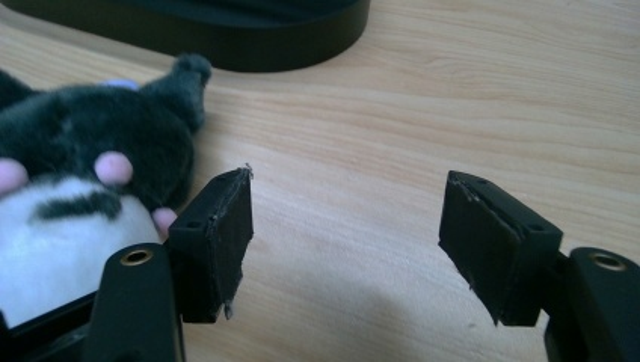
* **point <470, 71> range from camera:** 20.9 cm.
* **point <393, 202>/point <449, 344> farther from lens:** Point <393, 202>.
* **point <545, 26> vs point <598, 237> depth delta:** 9.8 cm.
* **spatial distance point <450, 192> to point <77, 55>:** 23.2 cm.
